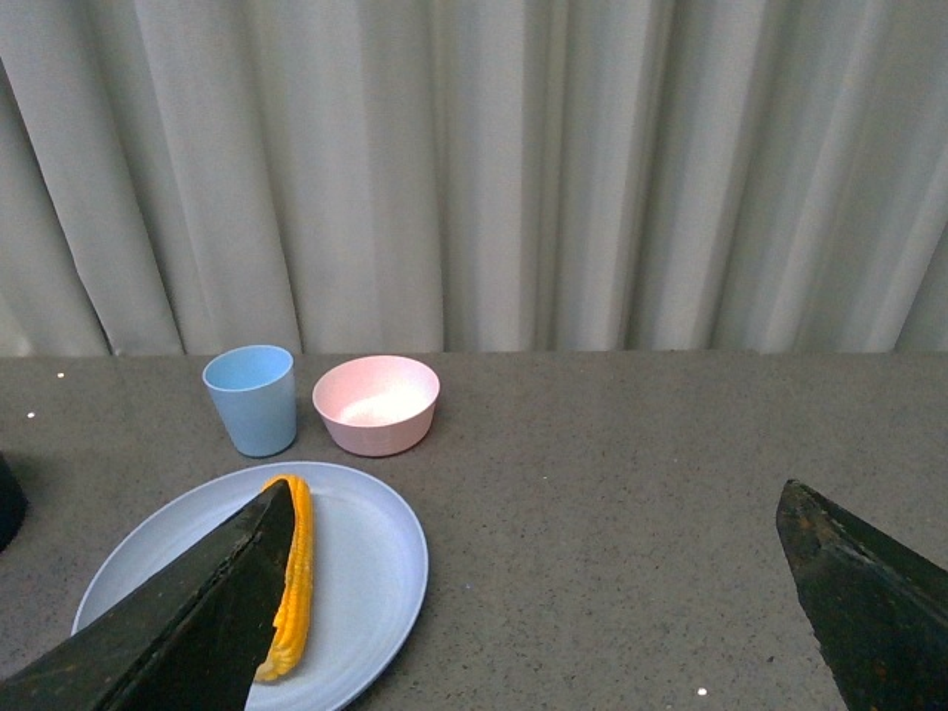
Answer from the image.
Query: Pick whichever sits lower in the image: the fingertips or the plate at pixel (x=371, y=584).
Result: the plate at pixel (x=371, y=584)
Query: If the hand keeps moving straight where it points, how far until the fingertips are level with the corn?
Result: 152 mm
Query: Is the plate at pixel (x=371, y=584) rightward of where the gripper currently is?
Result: no
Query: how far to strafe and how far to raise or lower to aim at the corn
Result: left: 120 mm / down: 244 mm
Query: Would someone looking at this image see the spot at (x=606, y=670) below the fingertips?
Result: yes
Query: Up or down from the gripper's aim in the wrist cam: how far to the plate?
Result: down: 266 mm
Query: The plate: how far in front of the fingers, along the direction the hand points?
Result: 199 mm
